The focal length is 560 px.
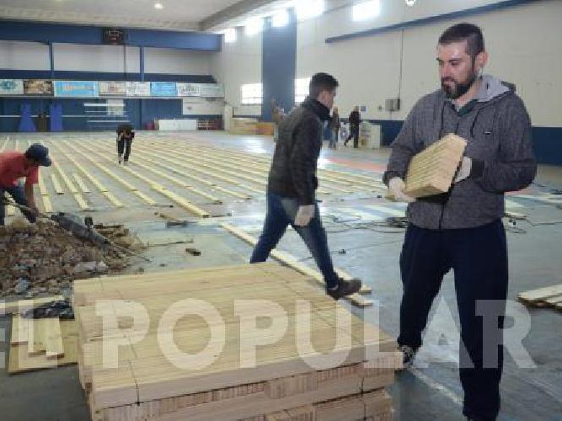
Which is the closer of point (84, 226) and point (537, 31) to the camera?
point (84, 226)

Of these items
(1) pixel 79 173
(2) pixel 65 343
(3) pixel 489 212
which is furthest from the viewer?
(1) pixel 79 173

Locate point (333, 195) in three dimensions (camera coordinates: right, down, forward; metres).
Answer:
(0.97, -0.27, 10.41)

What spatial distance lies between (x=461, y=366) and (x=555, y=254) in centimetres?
432

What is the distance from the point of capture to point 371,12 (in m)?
22.3

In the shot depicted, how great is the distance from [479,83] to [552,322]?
255 cm

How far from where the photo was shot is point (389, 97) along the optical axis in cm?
2158

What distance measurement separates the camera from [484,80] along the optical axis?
2711 mm

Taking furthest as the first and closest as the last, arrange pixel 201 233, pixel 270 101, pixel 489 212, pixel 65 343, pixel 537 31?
pixel 270 101
pixel 537 31
pixel 201 233
pixel 65 343
pixel 489 212

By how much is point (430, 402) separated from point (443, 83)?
1.75 m

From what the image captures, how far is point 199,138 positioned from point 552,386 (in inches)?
998

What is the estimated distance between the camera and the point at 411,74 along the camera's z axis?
20.4 m

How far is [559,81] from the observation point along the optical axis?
15.3m

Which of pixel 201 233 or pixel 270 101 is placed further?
pixel 270 101

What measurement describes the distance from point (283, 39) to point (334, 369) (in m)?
28.0

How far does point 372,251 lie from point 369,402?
13.6ft

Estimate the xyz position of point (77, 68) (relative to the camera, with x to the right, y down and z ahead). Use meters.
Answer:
(-12.75, -8.88, 34.16)

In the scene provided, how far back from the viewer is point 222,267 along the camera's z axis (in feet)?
11.5

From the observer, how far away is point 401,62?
20809 mm

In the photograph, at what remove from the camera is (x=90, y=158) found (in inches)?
659

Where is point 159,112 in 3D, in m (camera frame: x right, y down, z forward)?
(-8.10, -6.56, 36.75)

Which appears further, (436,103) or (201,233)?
(201,233)

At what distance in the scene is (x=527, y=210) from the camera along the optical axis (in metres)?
9.19
